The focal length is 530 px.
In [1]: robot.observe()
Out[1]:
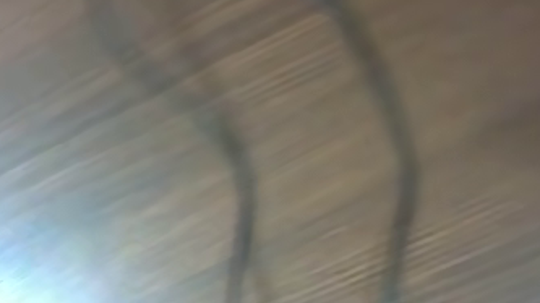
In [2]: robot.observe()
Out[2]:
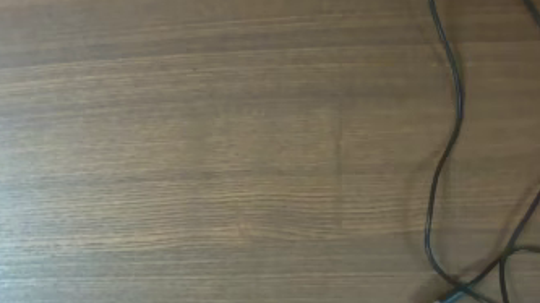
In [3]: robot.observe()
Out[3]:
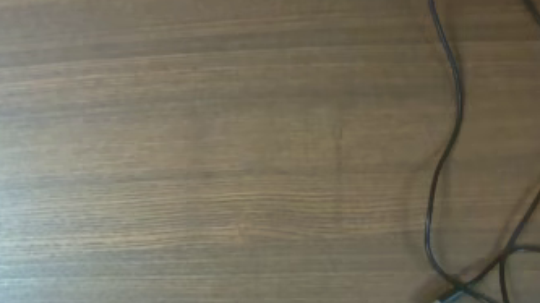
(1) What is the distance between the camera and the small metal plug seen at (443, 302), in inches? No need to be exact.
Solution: 15 inches
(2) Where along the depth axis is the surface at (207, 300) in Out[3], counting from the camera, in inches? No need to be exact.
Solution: 15 inches
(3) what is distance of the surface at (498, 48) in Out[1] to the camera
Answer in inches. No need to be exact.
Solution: 10 inches
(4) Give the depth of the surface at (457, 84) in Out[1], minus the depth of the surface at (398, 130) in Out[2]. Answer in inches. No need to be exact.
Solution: -6 inches
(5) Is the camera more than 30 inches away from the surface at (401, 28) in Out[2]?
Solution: no
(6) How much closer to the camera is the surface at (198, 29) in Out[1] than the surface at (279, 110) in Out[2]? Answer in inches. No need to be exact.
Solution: 6 inches
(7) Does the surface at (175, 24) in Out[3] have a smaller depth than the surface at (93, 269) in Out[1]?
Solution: no
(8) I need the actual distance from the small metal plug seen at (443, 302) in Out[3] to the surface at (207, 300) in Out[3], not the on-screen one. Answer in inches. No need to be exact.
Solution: 7 inches
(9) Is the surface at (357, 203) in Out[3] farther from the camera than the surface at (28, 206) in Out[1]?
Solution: yes
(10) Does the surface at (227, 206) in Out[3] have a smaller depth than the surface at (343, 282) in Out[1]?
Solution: no
